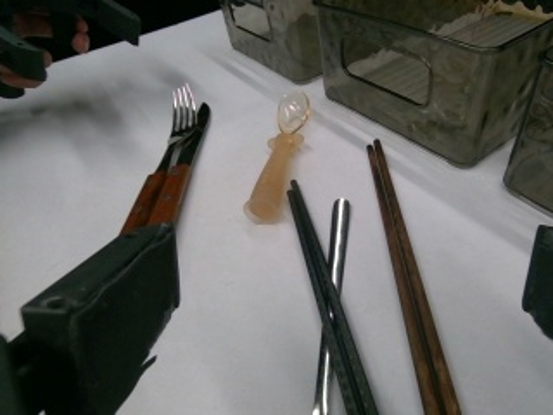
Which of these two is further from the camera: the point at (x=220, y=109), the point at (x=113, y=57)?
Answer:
point at (x=113, y=57)
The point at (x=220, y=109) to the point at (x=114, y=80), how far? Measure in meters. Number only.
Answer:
0.174
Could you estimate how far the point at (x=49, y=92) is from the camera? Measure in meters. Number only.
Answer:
0.450
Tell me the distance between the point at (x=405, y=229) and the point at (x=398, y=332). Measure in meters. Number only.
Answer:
0.059
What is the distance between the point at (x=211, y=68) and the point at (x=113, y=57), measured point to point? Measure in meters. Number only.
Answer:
0.165
